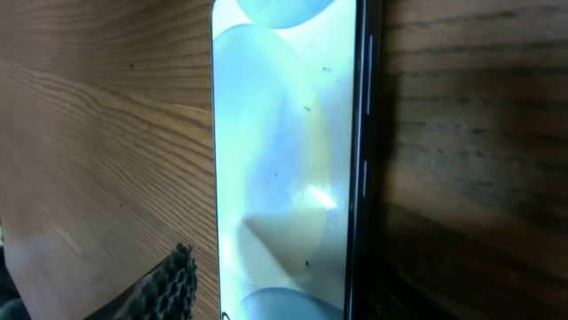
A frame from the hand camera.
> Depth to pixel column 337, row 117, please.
~8.6 centimeters.
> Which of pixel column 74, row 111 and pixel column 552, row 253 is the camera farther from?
Pixel column 74, row 111.
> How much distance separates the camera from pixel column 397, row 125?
~8.5 centimeters.
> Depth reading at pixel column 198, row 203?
~15.1 centimeters.
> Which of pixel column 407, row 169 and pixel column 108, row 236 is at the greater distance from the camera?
Pixel column 108, row 236.
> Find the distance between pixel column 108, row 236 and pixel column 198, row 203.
~13.5 centimeters.
